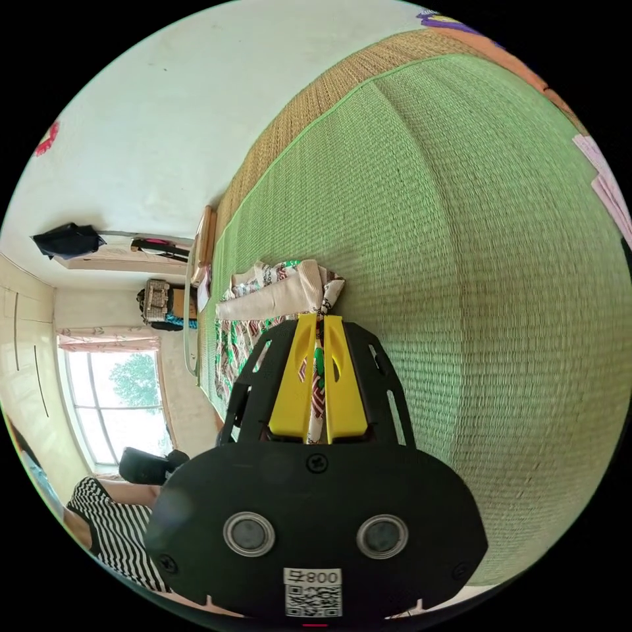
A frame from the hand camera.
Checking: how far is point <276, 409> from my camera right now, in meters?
0.065 m

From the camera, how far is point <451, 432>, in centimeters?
11.7 cm

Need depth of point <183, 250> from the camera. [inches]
41.6 in

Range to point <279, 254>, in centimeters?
31.7 cm

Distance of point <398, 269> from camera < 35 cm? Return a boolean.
true

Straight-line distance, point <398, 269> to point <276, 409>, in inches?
6.2 in

